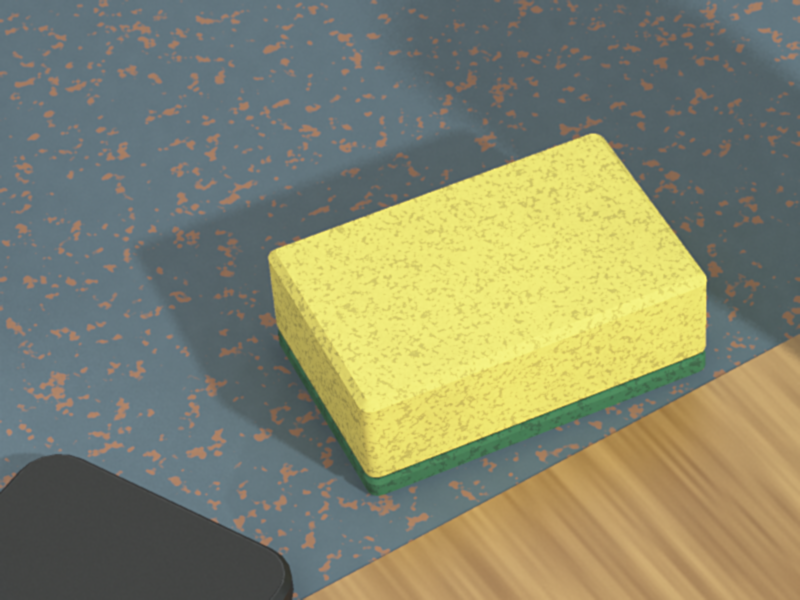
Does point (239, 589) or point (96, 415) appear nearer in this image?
point (239, 589)

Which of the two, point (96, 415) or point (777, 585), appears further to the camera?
point (96, 415)

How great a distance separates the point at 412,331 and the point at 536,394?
0.113 ft

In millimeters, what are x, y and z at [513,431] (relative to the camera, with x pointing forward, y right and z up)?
(810, 28, -32)

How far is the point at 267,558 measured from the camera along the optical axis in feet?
2.570

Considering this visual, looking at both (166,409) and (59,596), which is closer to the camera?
(59,596)

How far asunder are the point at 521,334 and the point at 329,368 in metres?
0.047

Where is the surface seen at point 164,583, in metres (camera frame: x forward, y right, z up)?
(0.780, -0.055, -0.066)

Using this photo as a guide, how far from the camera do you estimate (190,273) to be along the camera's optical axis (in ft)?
2.824

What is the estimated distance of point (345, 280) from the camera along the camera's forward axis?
80.9cm

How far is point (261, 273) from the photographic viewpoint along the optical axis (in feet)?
2.819

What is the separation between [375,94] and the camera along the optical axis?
903mm

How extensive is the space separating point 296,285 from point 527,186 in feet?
0.212

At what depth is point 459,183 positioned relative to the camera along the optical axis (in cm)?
83.0

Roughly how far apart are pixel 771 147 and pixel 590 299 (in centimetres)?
10.4

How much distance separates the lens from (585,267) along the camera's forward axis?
0.807 meters

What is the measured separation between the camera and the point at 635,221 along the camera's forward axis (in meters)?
0.817
